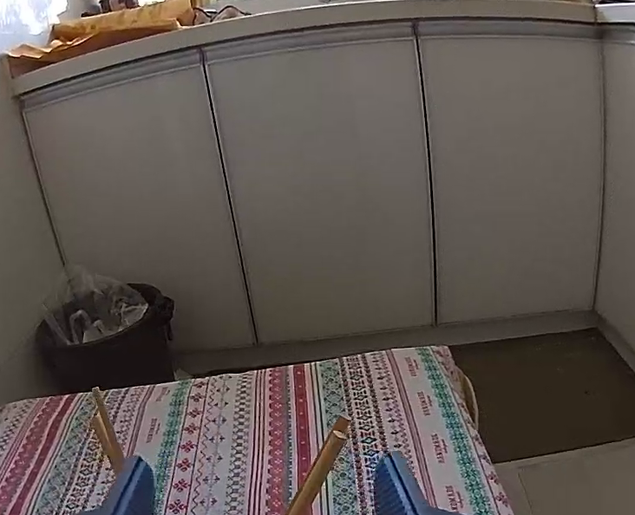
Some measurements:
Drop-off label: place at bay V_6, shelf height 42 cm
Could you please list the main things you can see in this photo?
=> I can see pale cabinet doors, a counter with orange-yellow fabric on it, a dark bin with a clear plastic liner, a patterned cloth, wooden sticks and blue gripper fingers.
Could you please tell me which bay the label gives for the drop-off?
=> Bay V_6
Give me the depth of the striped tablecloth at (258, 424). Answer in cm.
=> roughly 57.4 cm
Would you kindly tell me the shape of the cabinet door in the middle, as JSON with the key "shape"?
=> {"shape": "rectangular"}
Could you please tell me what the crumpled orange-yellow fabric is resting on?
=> The fabric is resting on the counter above the cabinets.
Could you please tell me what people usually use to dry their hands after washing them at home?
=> A hand towel
